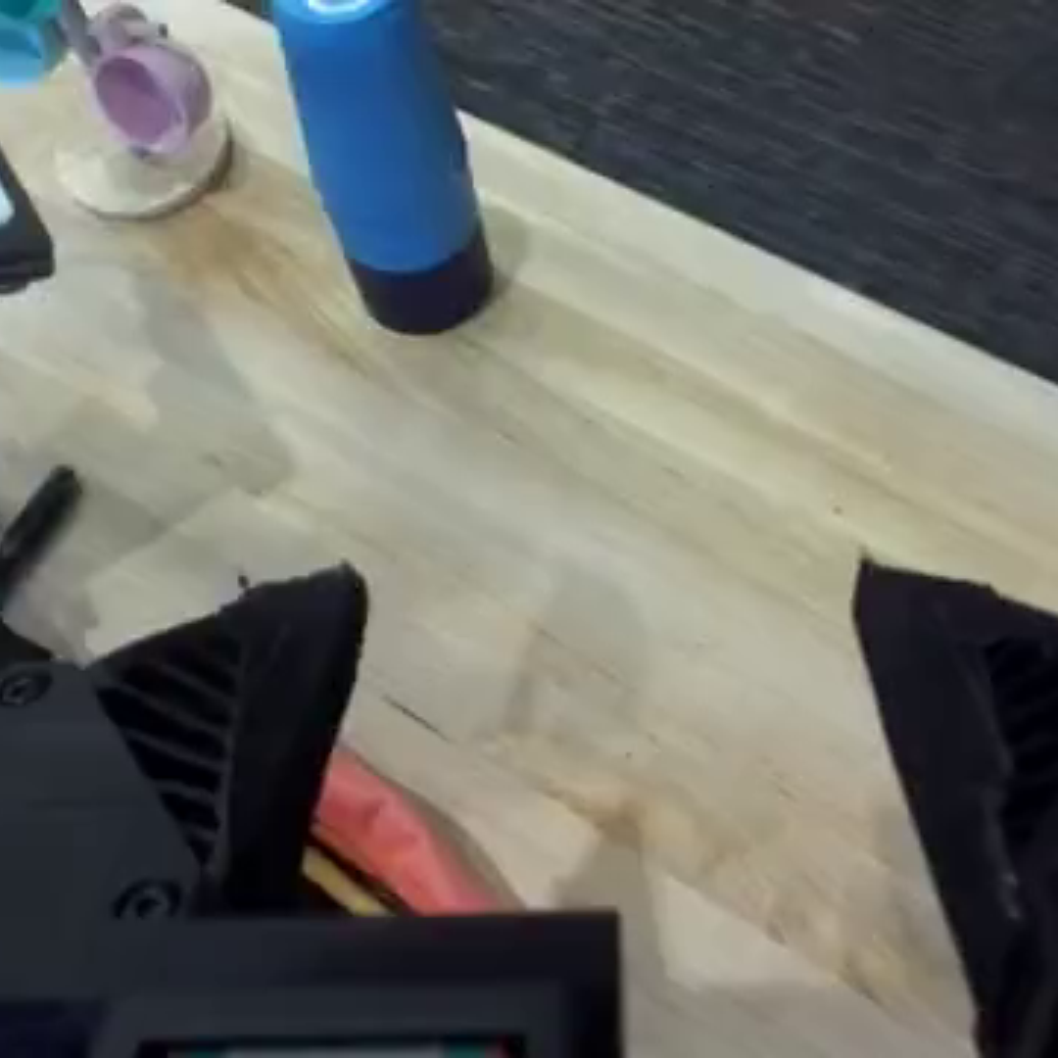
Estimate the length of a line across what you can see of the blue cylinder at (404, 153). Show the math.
Actual span ~ 7.2 cm
Endpoints: (312, 177), (463, 139)
Apparent span = sqrt((463 - 312)**2 + (177 - 139)**2) = 156 px
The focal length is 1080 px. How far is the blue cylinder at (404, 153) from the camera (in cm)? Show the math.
Distance = focal length * actual span / apparent span = 1080 * 7.2 / 156 = 49.8 cm
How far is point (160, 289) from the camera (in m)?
0.605
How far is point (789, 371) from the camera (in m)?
0.569
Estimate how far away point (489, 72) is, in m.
1.837
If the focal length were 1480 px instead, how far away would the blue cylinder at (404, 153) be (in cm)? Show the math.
Distance = focal length * actual span / apparent span = 1480 * 7.2 / 156 = 68.3 cm
